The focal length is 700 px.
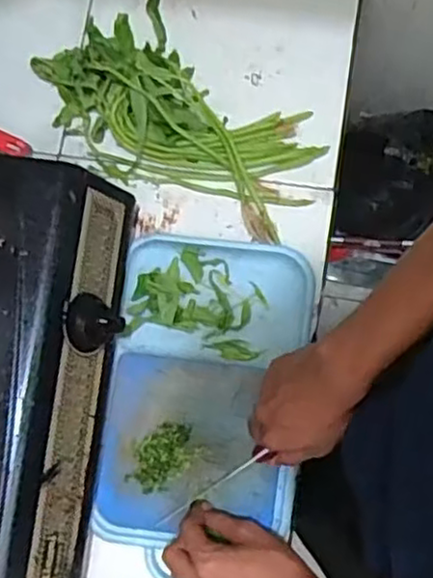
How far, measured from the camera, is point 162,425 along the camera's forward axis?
2.194 feet

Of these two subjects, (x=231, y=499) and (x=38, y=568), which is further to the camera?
(x=231, y=499)

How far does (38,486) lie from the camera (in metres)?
0.596

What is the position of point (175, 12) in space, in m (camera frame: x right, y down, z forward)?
(-0.044, -0.302, 0.777)

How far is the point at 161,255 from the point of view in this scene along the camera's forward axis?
28.23 inches

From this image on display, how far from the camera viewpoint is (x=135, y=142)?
0.743 meters

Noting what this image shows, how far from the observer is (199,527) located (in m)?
0.583

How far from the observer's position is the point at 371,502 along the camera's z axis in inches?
18.86

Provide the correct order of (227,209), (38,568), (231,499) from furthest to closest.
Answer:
(227,209), (231,499), (38,568)

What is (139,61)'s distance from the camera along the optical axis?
71.9 centimetres

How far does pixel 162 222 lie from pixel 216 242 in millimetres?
69

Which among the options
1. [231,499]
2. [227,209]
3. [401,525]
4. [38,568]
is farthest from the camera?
[227,209]

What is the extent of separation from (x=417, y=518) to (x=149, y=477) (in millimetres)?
310

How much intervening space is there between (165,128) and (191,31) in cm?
12.1

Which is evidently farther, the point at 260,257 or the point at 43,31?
the point at 43,31

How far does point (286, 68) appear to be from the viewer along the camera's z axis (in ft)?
2.492

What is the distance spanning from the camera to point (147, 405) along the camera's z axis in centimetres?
67.5

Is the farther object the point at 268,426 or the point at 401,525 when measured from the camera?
the point at 268,426

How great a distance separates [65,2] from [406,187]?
558mm

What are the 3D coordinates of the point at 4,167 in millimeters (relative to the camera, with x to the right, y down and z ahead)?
(-189, -108, 640)

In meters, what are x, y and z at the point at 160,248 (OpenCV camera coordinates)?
(-0.057, -0.041, 0.716)

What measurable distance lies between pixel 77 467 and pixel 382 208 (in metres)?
0.656

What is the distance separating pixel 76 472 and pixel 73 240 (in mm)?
208
